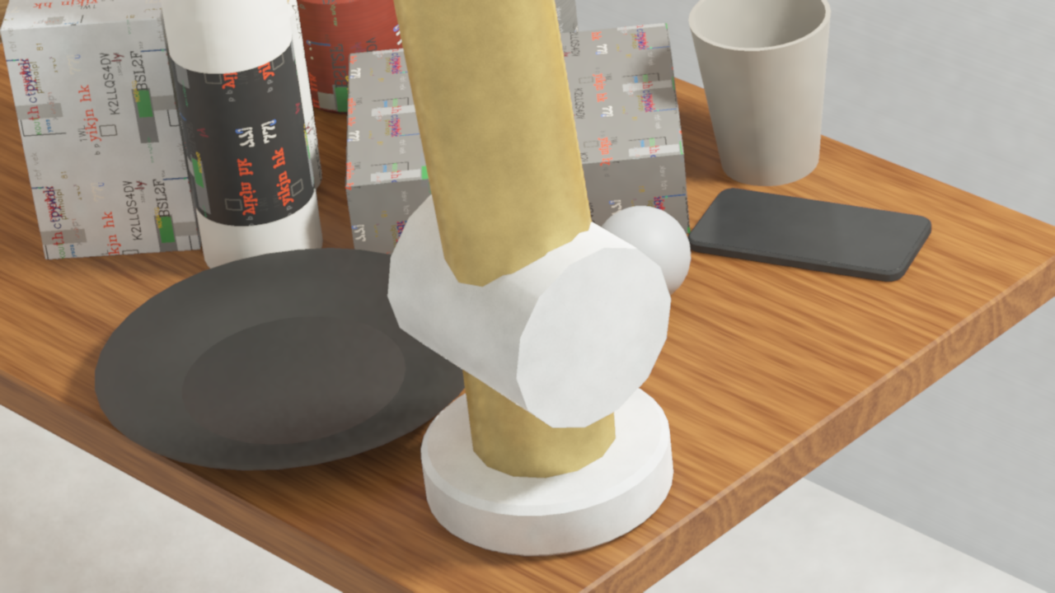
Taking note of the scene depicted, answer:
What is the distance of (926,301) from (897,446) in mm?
808

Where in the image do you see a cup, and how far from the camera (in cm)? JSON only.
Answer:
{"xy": [763, 84], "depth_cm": 236.8}

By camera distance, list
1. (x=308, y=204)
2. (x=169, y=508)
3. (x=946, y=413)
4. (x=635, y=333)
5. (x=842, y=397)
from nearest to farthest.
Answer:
(x=635, y=333), (x=842, y=397), (x=308, y=204), (x=946, y=413), (x=169, y=508)

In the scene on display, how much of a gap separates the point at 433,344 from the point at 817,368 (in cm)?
26.3

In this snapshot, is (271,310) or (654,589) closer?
(271,310)

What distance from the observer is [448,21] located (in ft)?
6.41

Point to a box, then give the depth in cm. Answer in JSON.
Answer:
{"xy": [100, 127], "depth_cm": 237.5}

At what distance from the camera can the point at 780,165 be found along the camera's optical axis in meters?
2.41

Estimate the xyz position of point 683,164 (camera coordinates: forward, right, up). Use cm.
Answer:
(235.4, 9.7, 8.2)

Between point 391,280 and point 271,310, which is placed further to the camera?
point 271,310

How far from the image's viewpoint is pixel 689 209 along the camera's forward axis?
7.895ft

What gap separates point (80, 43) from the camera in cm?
234.2

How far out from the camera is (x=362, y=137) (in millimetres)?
2404

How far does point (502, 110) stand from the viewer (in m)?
1.98

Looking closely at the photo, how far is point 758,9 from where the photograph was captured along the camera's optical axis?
7.975 feet

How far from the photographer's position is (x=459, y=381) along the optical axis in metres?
2.23

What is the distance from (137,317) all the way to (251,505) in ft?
0.64

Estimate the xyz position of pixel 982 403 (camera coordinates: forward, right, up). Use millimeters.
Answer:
(2989, 357, -85)

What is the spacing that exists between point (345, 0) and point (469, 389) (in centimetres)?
46.0
